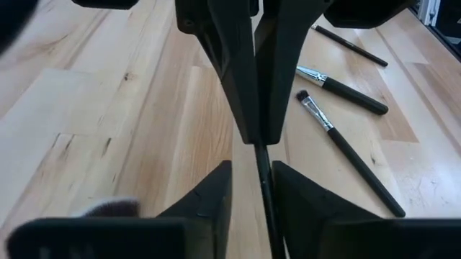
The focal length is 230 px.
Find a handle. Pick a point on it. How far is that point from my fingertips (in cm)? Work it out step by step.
Where the fingertips would meet: at (253, 172), depth ≈ 11.0 cm
Handle: at (335, 86), depth ≈ 23.9 cm
Ahead = object depth - fingertip depth = 23.9 - 11.0 = 12.9 cm
Right of the fingertips ≈ 9.6 cm
Down from the fingertips ≈ -6.6 cm
Total distance = √(ahead² + right² + down²) = √(12.9² + 9.6² + (-6.6)²) = 17.4 cm
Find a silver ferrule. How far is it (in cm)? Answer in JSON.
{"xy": [307, 103], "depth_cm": 22.8}
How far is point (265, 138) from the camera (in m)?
0.101
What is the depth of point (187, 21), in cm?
12.1
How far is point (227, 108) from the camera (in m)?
0.211
